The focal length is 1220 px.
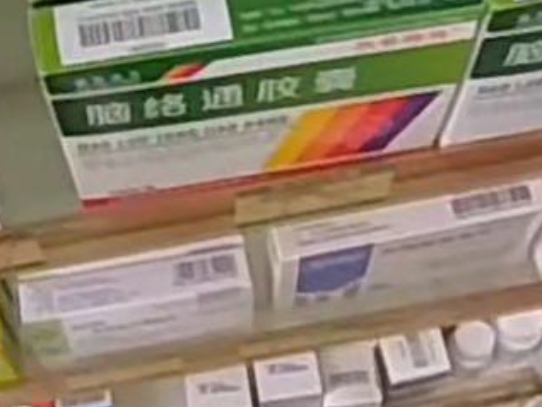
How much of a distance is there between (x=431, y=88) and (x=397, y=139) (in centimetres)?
4.1

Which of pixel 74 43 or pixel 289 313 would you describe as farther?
pixel 289 313

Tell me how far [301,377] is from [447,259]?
18.7 cm

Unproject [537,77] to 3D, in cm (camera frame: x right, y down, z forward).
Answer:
(8.8, -4.1, 40.9)

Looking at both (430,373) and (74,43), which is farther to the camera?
(430,373)

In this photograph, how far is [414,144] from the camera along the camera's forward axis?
17.39 inches

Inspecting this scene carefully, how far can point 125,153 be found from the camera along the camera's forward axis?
1.332ft

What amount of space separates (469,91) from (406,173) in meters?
0.057

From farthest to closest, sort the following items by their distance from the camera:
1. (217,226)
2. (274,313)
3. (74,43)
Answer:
(274,313)
(217,226)
(74,43)

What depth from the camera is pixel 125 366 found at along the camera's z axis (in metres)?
0.617

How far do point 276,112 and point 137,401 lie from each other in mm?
435

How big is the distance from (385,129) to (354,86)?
42mm

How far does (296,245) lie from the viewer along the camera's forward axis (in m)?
0.561

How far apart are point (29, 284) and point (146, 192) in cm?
14.4

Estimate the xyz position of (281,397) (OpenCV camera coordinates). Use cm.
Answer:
(0.6, 12.2, 76.4)

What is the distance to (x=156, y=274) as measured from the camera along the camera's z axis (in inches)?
22.53

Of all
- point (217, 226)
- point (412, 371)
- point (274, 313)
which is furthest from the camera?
point (412, 371)

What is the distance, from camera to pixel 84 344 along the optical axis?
1.940 ft

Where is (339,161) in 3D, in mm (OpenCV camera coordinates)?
(25, -15, 442)

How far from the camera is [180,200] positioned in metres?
0.452

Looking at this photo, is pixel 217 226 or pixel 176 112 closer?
pixel 176 112

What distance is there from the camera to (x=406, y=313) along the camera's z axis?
641 mm

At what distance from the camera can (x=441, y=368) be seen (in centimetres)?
77.8
